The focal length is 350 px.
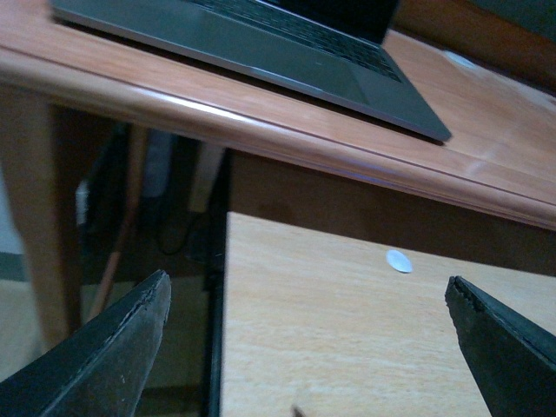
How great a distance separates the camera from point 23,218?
27.0 centimetres

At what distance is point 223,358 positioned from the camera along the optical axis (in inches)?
7.19

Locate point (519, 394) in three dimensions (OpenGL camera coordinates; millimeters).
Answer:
(53, -40, -76)

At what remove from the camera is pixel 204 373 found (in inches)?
7.01

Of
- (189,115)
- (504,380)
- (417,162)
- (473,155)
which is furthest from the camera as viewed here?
(473,155)

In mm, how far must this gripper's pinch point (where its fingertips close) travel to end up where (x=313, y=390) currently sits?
118

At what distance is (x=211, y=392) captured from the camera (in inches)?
6.69

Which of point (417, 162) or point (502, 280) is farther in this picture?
point (502, 280)

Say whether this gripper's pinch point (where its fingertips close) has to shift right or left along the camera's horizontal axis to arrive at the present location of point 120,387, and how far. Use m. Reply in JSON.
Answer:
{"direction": "left", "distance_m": 0.043}

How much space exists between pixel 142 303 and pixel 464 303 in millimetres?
84

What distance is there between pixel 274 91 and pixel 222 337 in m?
0.167

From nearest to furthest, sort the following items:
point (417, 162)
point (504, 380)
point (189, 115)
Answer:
point (504, 380) → point (189, 115) → point (417, 162)

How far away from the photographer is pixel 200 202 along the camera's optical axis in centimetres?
25.6

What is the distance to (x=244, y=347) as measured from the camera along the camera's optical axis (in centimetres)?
19.3

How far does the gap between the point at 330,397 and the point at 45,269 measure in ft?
0.918

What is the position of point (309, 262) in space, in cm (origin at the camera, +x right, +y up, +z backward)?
(2.4, -3.7, -25.9)

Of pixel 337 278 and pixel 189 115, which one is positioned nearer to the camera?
pixel 189 115

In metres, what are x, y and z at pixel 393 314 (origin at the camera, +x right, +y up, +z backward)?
(0.085, -0.074, -0.255)

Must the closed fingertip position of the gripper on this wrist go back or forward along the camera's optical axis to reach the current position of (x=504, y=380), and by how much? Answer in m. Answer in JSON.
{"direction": "back", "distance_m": 0.022}

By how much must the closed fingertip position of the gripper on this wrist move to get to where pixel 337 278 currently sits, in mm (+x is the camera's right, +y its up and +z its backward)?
(36, -27, -158)

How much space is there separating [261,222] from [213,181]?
0.050 m

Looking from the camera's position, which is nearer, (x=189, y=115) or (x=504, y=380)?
(x=504, y=380)

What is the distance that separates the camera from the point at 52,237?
289 millimetres

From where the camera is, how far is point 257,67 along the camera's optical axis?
0.779ft

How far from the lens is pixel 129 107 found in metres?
0.190

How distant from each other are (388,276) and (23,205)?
289mm

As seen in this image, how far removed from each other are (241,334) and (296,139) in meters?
0.124
